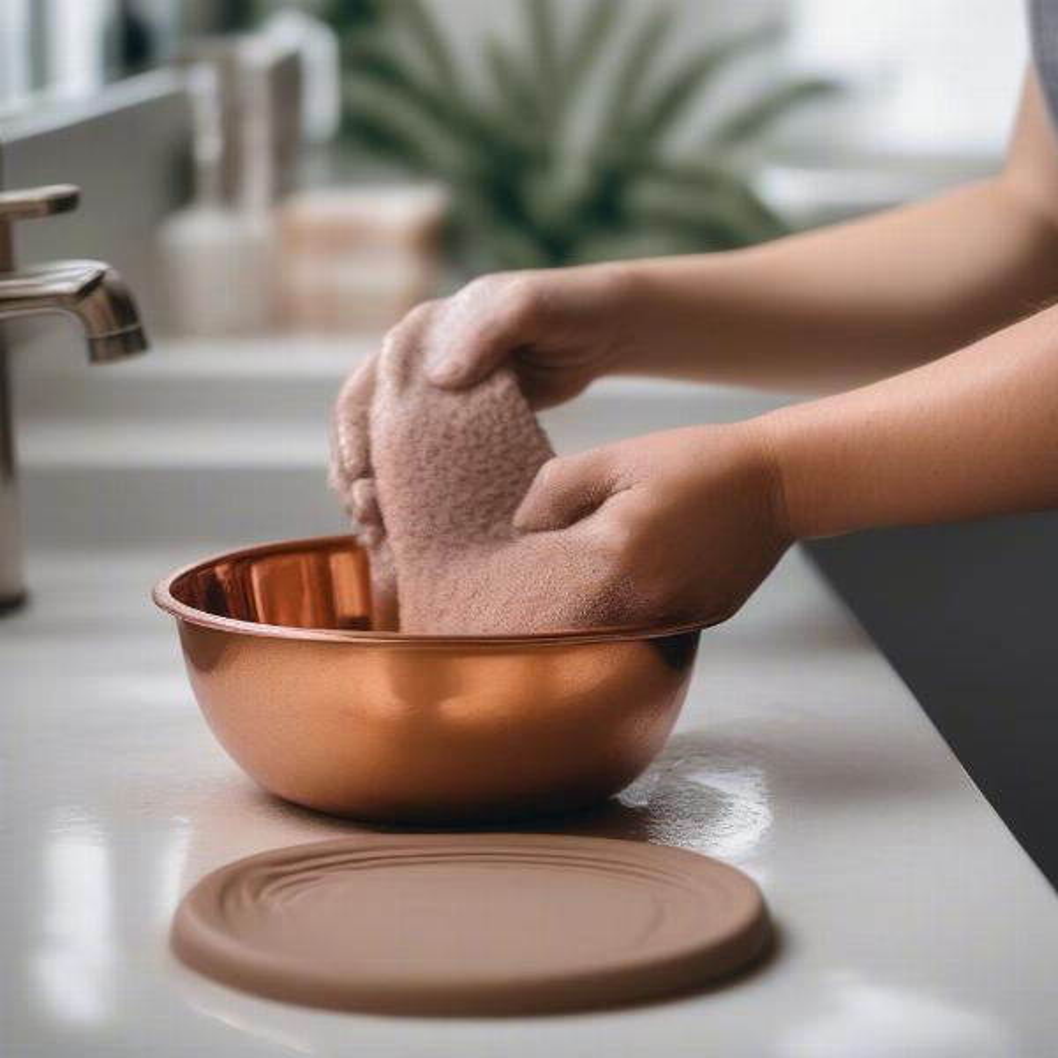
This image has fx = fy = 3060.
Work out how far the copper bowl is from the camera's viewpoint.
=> Roughly 1.25 m
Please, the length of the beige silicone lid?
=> Roughly 0.22 m
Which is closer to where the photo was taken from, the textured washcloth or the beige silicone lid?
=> The beige silicone lid
